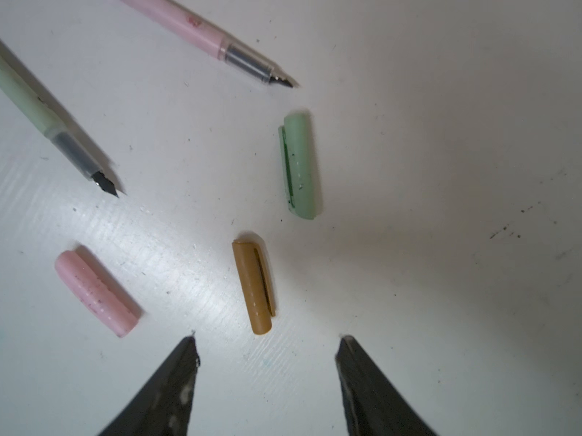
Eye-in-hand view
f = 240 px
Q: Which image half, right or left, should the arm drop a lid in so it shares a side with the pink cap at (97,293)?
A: Left
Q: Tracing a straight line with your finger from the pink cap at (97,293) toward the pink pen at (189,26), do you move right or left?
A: Right
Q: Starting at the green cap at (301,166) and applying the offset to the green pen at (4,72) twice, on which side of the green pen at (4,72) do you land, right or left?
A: Left
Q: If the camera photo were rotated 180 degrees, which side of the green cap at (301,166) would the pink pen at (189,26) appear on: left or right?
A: Right
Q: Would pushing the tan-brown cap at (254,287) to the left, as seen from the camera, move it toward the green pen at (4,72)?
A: Yes
